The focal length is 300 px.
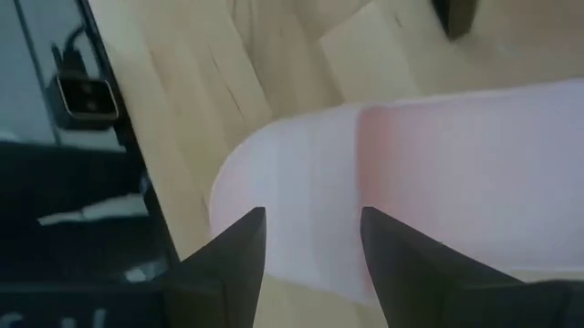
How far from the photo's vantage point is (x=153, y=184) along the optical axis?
0.29 m

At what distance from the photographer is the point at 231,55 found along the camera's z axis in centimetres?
23.2

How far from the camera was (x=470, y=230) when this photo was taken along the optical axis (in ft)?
0.46

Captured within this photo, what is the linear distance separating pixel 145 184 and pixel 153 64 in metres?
0.12

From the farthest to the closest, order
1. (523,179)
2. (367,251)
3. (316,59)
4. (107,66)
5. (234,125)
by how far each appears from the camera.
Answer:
(107,66)
(234,125)
(316,59)
(523,179)
(367,251)

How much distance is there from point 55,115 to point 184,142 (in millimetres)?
117

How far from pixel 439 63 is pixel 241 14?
14.7cm

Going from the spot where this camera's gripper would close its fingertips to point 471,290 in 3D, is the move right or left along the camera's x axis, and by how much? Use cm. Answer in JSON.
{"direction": "right", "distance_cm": 2.2}

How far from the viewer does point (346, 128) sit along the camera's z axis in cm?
13.4

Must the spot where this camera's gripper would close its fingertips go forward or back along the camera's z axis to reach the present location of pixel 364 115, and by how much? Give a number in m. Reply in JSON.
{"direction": "forward", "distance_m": 0.025}

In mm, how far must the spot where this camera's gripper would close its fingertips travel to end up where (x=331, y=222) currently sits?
33

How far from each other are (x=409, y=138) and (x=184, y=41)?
20.8 cm

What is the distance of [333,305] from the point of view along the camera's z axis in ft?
0.69

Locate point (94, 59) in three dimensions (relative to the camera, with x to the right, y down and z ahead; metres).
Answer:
(-0.206, -0.112, 0.308)

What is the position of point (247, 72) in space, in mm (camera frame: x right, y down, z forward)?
(-33, -72, 226)

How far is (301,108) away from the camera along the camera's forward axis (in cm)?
20.7

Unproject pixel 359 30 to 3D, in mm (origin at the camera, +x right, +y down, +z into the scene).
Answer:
(43, -85, 183)

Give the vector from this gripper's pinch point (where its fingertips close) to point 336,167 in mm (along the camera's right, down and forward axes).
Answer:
(10, -18, 28)

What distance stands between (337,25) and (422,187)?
0.12 metres

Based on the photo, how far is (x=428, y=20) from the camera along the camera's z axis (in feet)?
0.54

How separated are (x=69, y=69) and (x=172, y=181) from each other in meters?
0.15

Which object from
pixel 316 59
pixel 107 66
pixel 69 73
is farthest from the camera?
pixel 107 66

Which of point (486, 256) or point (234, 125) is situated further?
point (234, 125)

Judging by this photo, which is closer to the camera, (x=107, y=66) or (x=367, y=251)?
(x=367, y=251)

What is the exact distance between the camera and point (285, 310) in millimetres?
229

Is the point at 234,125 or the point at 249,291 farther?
the point at 234,125

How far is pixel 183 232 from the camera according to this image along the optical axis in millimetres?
274
